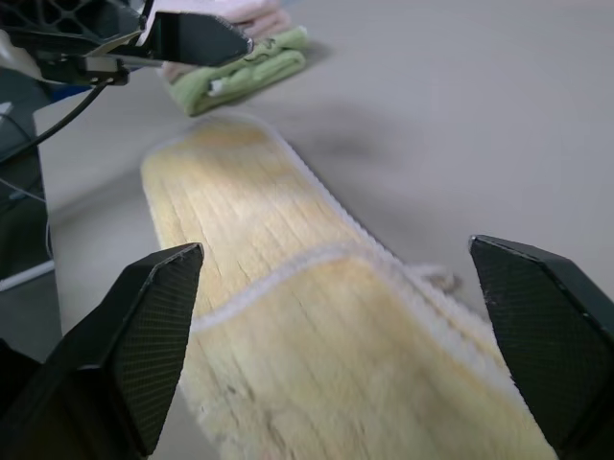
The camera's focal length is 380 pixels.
more distant of point (401, 405) / point (25, 397): point (401, 405)
the towel at (289, 307) z-depth (cm): 19.6
farther one between point (238, 396) and point (344, 279): point (344, 279)
camera-to-point (258, 185) distance (cm): 28.4
point (344, 279) distance from the towel at (289, 307) (cm): 3.3
point (119, 286) camera distance (cm): 7.2
point (578, 402) z-depth (cm): 6.2
real distance point (238, 396) to point (25, 397) (cm): 13.1
